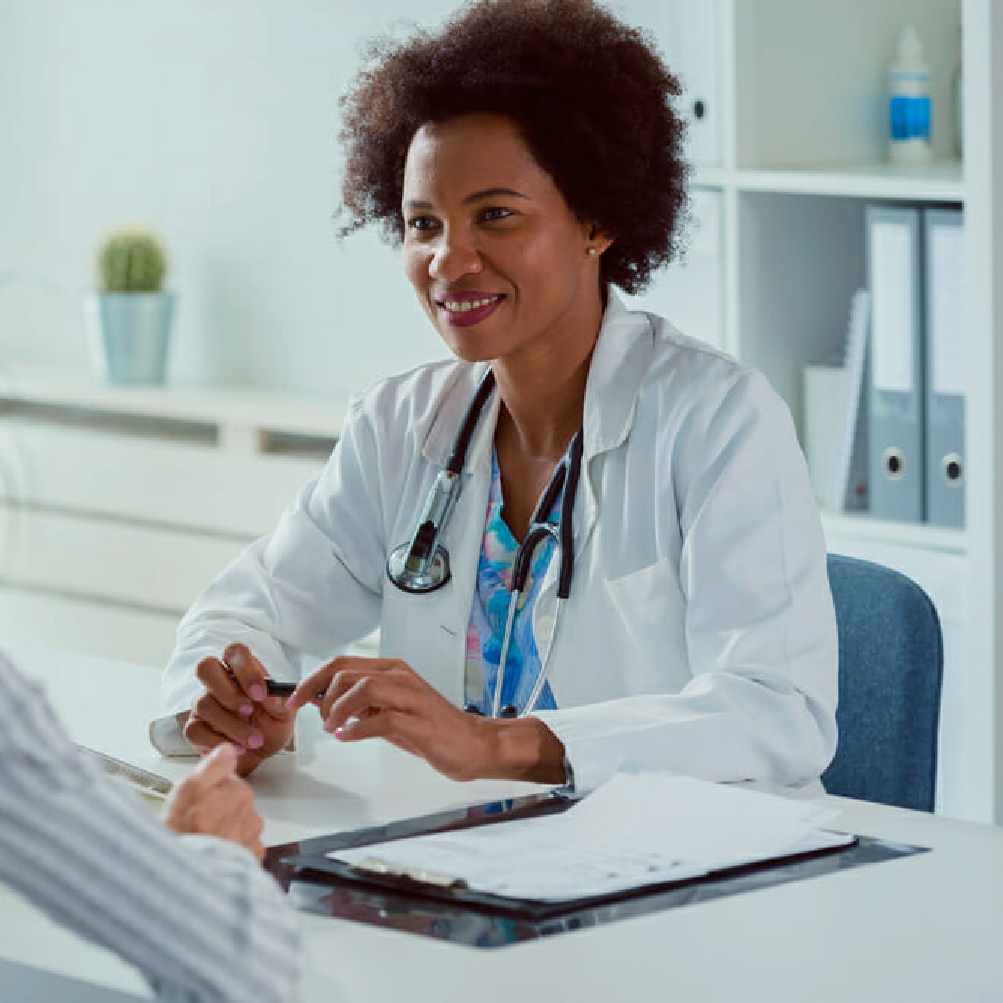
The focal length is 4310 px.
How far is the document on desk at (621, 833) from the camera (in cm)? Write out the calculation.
Opposite edges: (326, 856), (853, 836)
True span: about 39.7 cm
Apparent span = sqrt((853 - 326)^2 + (856 - 836)^2) = 527 px
Depth = focal length * true span / apparent span = 4310 * 39.7 / 527 = 324.7 cm
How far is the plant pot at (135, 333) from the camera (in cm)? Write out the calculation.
Opposite edges: (130, 292), (130, 388)
True span: about 11.0 cm
Apparent span = 388 - 292 = 96 px
Depth = focal length * true span / apparent span = 4310 * 11.0 / 96 = 493.9 cm
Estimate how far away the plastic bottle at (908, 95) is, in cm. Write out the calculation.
Opposite edges: (910, 27), (910, 164)
True span: about 13.6 cm
Apparent span = 164 - 27 = 137 px
Depth = focal length * true span / apparent span = 4310 * 13.6 / 137 = 427.9 cm
